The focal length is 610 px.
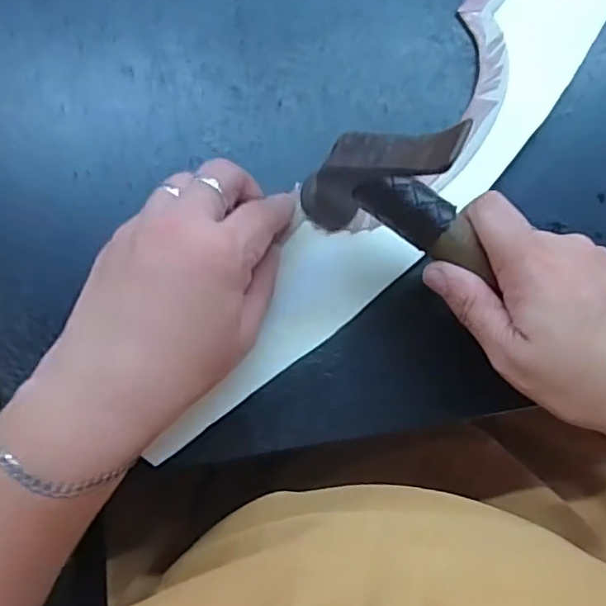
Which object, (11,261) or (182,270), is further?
(11,261)

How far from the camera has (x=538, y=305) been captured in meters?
0.249

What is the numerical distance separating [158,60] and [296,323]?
0.152m

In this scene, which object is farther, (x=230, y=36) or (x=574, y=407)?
(x=230, y=36)

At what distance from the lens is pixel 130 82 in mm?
337

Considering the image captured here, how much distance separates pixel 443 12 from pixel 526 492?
299mm

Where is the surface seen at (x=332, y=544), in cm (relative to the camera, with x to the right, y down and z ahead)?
(1.1, 8.7, 20.9)

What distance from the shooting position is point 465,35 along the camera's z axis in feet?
1.133

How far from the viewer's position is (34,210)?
0.324 m

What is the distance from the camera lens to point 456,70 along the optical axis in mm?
344

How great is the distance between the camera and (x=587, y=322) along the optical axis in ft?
0.796

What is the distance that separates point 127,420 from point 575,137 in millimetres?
277

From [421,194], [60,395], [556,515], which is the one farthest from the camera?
[556,515]

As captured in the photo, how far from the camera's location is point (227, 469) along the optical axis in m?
0.433

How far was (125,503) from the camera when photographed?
0.442 m

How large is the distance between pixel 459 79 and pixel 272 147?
0.109 meters

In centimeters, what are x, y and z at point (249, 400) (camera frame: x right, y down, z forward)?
(-2.7, 5.2, 31.5)

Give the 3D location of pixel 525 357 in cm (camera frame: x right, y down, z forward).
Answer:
(9.5, 2.4, 25.0)

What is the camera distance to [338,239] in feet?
1.087

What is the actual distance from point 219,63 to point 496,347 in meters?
0.207

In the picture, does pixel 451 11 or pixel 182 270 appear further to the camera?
pixel 451 11

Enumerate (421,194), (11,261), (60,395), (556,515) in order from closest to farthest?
(60,395), (421,194), (11,261), (556,515)

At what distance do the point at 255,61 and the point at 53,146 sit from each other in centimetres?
11.2
